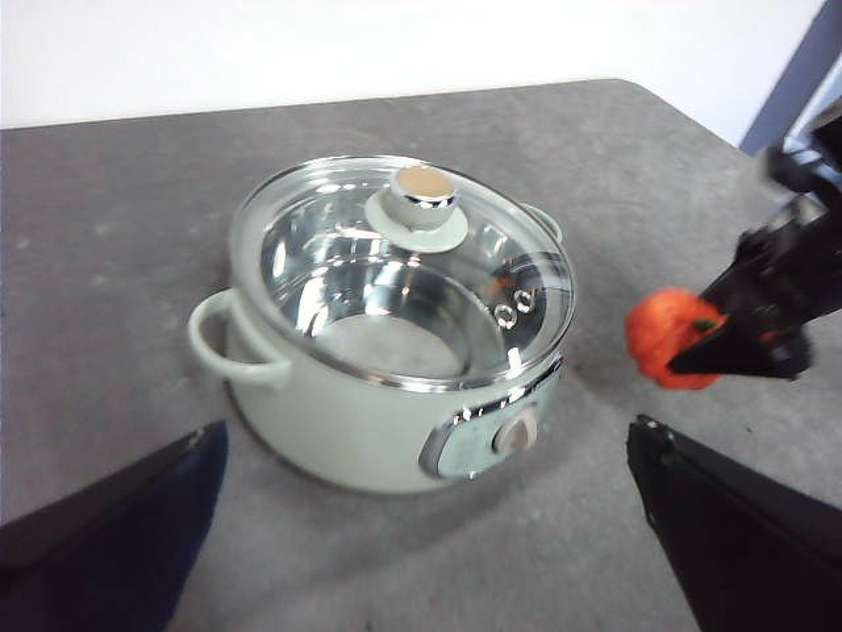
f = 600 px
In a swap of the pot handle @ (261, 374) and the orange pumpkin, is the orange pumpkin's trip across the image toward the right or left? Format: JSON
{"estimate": "left"}
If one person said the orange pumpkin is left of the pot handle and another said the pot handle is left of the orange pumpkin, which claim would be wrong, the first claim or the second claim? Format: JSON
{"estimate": "the first claim"}
